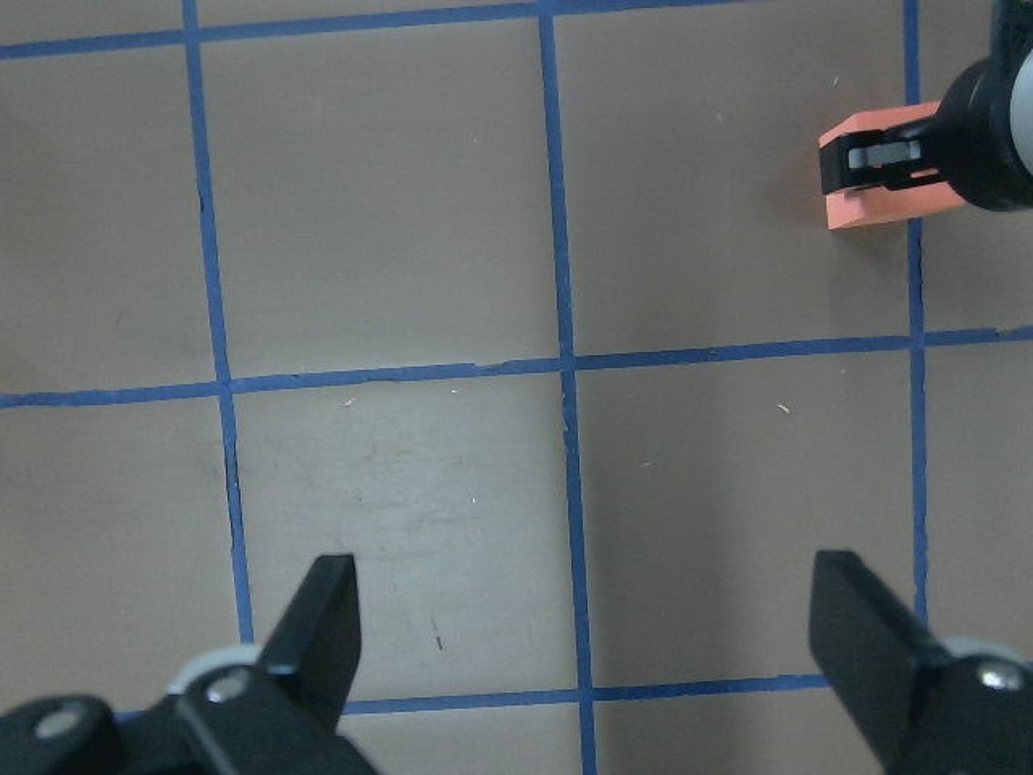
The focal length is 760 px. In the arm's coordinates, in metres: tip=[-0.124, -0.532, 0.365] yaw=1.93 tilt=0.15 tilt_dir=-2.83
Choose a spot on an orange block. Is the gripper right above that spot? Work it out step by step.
Orange block: pixel (874, 205)
Going straight down, the gripper lands at: (555, 410)
Gap right in the image ≈ 0.193 m
Gap up in the image ≈ 0.126 m
Image right, in the arm's axes = (cos(yaw), sin(yaw)) = (cos(1.93), sin(1.93)) = (-0.352, 0.936)
Image up, in the arm's axes = (-sin(yaw), cos(yaw)) = (-0.936, -0.352)
Move = gap right · image right + gap up · image up = 0.193 · (-0.352, 0.936) + 0.126 · (-0.936, -0.352) = (-0.186, 0.136) m
New position = tip + move = (-0.124, -0.532) + (-0.186, 0.136) = (-0.310, -0.396) m
Length of the move = √((-0.186)² + 0.136²) = 0.230 m
Lined up (within 0.02 m)? 0.230 ≥ 0.02, so no
